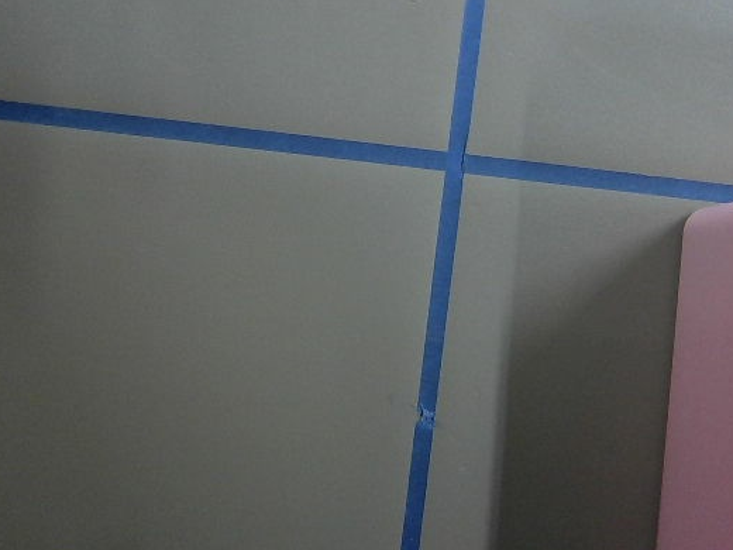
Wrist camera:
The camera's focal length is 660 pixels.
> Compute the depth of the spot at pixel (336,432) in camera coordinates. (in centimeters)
approximately 34.9 cm
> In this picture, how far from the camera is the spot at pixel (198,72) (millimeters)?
approximately 335 mm
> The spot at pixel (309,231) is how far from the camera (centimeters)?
approximately 34.1 cm
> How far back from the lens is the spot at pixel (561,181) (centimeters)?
approximately 33.6 cm
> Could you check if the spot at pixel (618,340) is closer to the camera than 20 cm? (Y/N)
N
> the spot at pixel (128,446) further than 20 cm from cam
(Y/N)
Y
